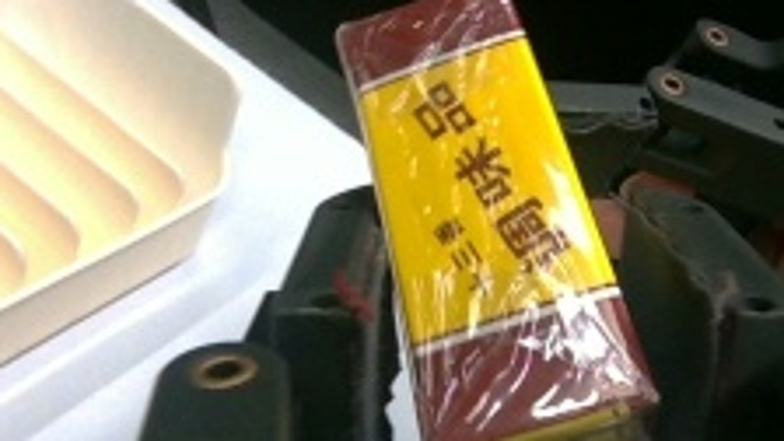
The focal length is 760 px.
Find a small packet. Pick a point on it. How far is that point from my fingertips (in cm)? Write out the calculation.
Where the fingertips would meet: at (502, 275), depth ≈ 11.4 cm
Small packet: at (533, 386), depth ≈ 7.6 cm
Ahead = object depth − fingertip depth = 7.6 − 11.4 = -3.8 cm
Right of the fingertips ≈ 0.0 cm
Down from the fingertips ≈ 0.9 cm
Distance = √(ahead² + right² + down²) = √((-3.8)² + 0.0² + 0.9²) = 3.9 cm
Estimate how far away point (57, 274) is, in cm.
27.3
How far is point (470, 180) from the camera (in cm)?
8.8
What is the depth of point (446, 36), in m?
0.098
